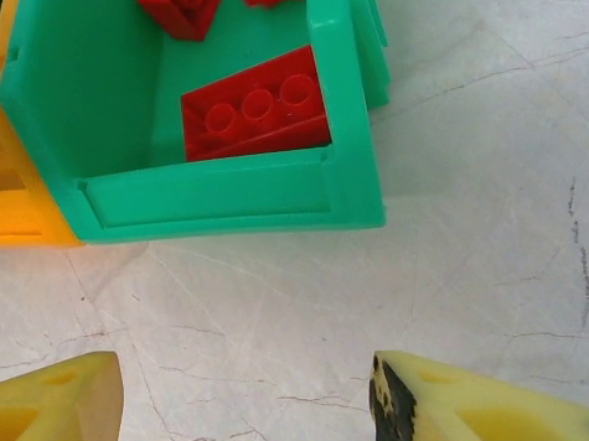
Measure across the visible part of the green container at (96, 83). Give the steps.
Physical size ≈ 13.1 cm
Edge pixels: (5, 68), (387, 68)
Size in pixels = 387 - 5 = 382 px
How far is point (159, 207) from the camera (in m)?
0.175
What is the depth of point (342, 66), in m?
0.124
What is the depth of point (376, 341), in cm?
16.6
